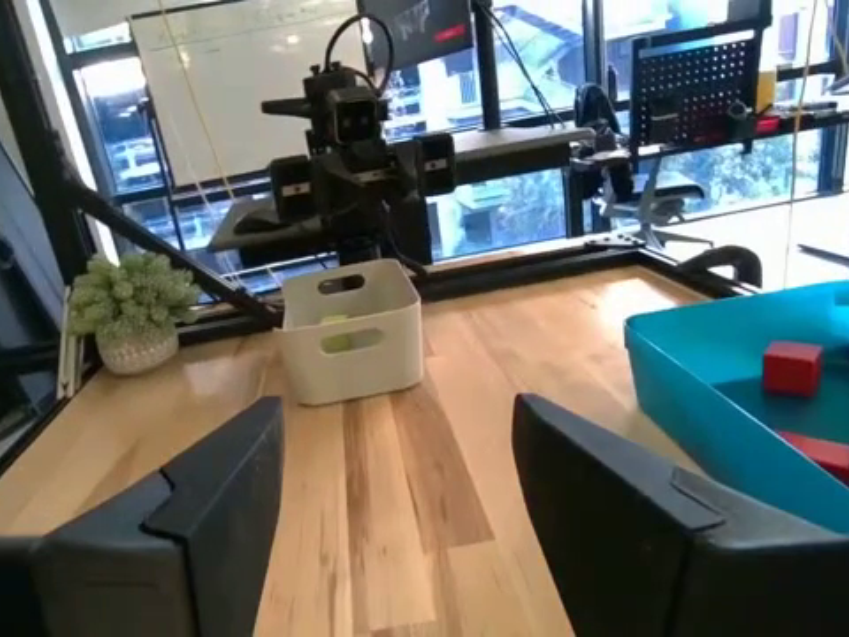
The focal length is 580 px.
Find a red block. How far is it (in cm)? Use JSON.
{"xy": [793, 360], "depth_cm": 41.0}
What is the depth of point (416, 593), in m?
0.312
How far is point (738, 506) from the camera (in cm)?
6.3
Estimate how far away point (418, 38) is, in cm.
125.3
